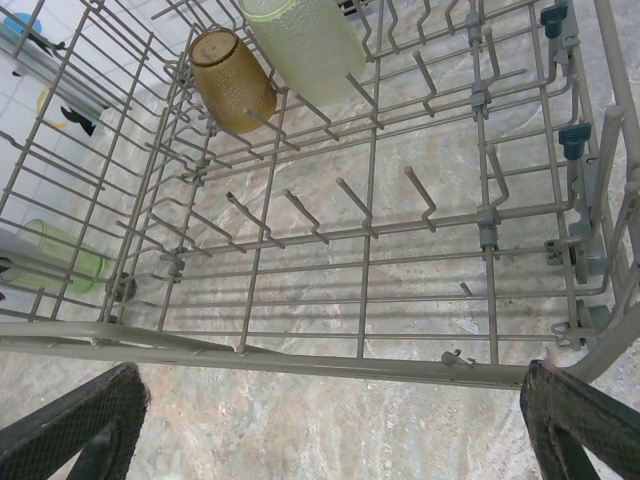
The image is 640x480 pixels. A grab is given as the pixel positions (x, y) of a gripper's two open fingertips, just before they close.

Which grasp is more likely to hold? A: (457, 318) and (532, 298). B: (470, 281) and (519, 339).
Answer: A

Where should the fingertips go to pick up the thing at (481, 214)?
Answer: [[460, 307], [531, 300]]

